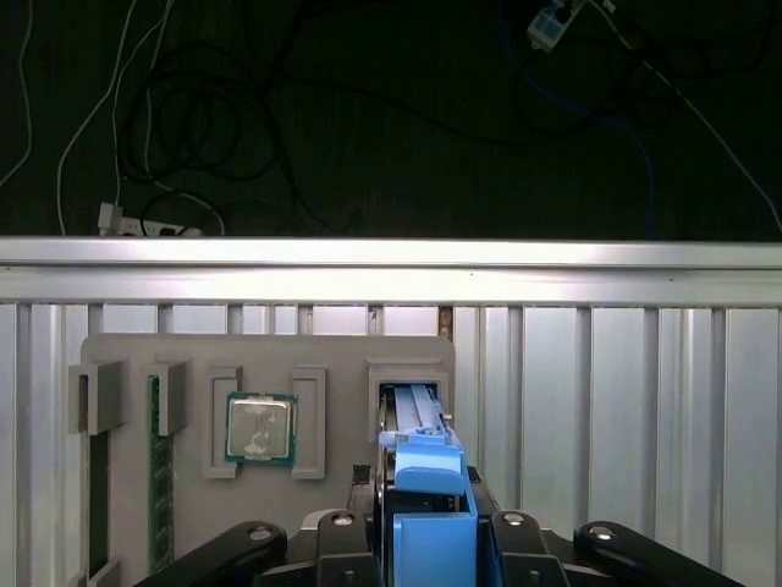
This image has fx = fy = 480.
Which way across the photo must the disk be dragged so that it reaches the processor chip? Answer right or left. left
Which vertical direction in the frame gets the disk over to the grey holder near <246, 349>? up
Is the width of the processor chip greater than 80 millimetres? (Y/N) N
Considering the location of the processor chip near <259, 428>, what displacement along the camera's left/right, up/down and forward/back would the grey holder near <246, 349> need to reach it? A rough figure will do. right 10 millimetres; down 41 millimetres; back 10 millimetres
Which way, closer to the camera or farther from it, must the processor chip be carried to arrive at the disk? closer
